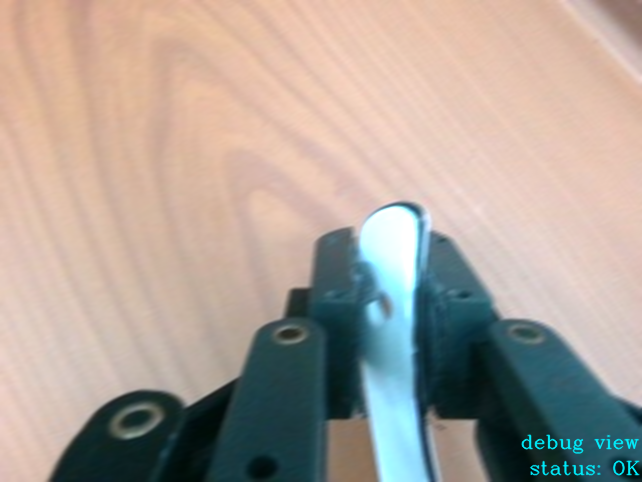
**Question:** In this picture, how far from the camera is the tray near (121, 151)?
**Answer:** It's about 14.2 centimeters away.

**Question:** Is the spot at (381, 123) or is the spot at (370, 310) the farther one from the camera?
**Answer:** The spot at (381, 123) lies farther out.

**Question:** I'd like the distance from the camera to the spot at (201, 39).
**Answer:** I'd estimate 14.8 centimeters.

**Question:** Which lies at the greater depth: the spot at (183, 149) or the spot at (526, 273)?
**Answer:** Looks like the spot at (183, 149).

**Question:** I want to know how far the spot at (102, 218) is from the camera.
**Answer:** 13.8 centimeters.

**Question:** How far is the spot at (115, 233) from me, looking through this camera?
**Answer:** It's 13.6 centimeters away.

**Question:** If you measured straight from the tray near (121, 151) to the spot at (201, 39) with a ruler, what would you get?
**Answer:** Roughly 4.6 centimeters in a straight line.

